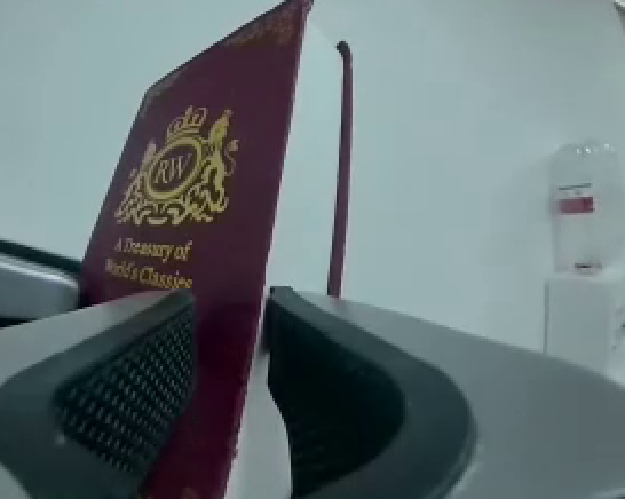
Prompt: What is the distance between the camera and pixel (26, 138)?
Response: About 70.2 cm

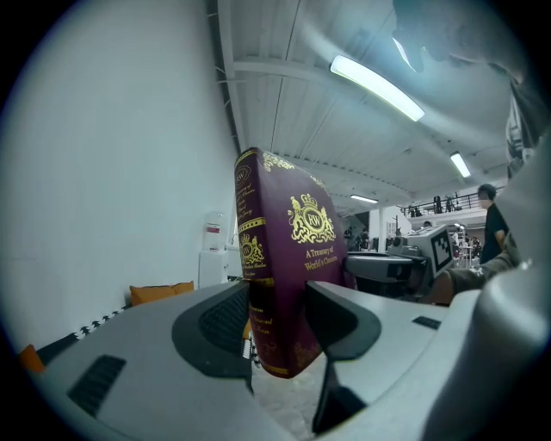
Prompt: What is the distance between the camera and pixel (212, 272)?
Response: About 133.1 cm

